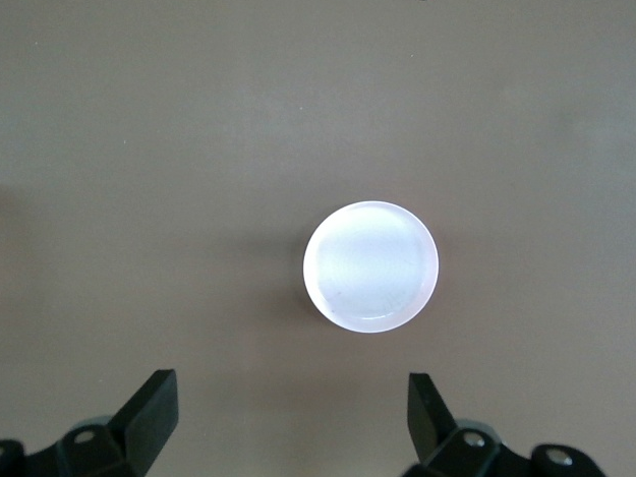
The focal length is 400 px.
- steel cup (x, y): No steel cup in view
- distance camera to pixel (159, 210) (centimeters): 54.4
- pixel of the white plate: (369, 265)
